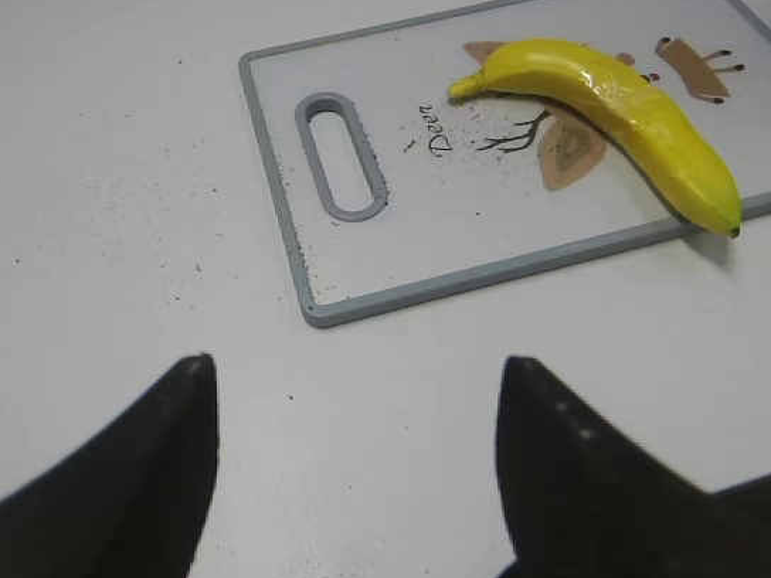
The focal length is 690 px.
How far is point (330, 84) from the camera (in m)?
0.471
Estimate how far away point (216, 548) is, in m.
0.306
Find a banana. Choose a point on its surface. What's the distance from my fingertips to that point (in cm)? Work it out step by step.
Where the fingertips would meet: at (356, 411), depth ~ 12.0 cm
Banana: at (571, 74), depth ~ 42.5 cm
Ahead = object depth - fingertip depth = 42.5 - 12.0 = 30.5 cm
Right of the fingertips ~ 13.7 cm
Down from the fingertips ~ -12.3 cm
Total distance = sqrt(ahead**2 + right**2 + down**2) = sqrt(30.5**2 + 13.7**2 + (-12.3)**2) = 35.6 cm
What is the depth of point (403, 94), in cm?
46.1
